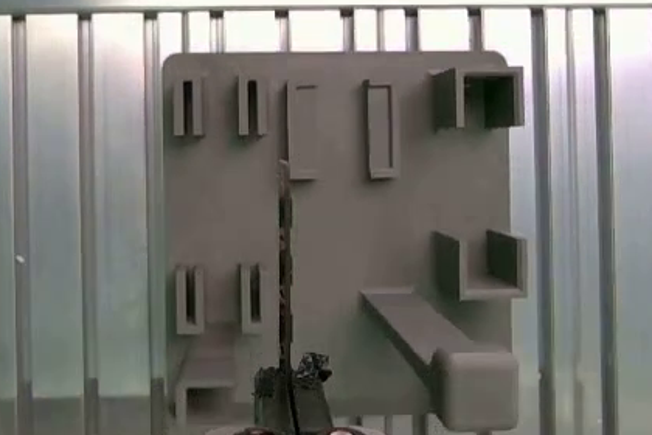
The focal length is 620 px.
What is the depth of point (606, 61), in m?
0.38
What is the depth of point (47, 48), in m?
0.37
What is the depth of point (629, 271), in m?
0.38
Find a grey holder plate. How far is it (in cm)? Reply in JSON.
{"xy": [393, 140], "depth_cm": 35.6}
